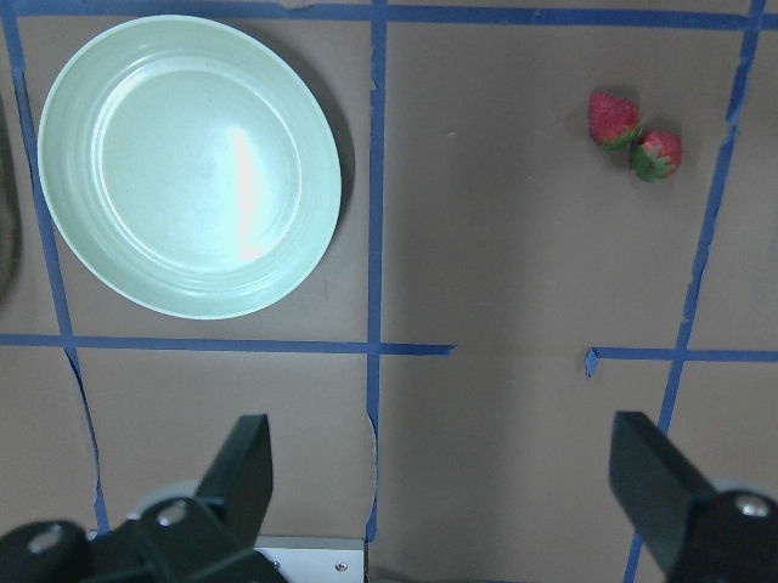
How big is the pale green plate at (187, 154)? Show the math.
Physical size ≈ 19.6 cm
Edge pixels: (88, 268), (288, 68)
Size in pixels = √((288 − 88)² + (268 − 68)²) = 283 px
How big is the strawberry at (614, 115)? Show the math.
Physical size ≈ 3.3 cm
Edge pixels: (614, 96), (614, 150)
Size in pixels = 150 − 96 = 54 px
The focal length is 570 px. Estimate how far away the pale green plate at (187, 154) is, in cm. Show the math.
Depth = focal length × physical size ÷ size in pixels = 570 × 19.6 ÷ 283 = 39.5 cm
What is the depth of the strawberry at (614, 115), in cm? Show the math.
Depth = focal length × physical size ÷ size in pixels = 570 × 3.3 ÷ 54 = 34.8 cm
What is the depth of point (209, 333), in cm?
44.0
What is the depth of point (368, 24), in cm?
36.3
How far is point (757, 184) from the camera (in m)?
0.397
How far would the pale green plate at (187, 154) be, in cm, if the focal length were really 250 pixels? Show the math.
Depth = focal length × physical size ÷ size in pixels = 250 × 19.6 ÷ 283 = 17.3 cm
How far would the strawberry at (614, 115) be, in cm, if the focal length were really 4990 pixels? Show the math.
Depth = focal length × physical size ÷ size in pixels = 4990 × 3.3 ÷ 54 = 304.9 cm
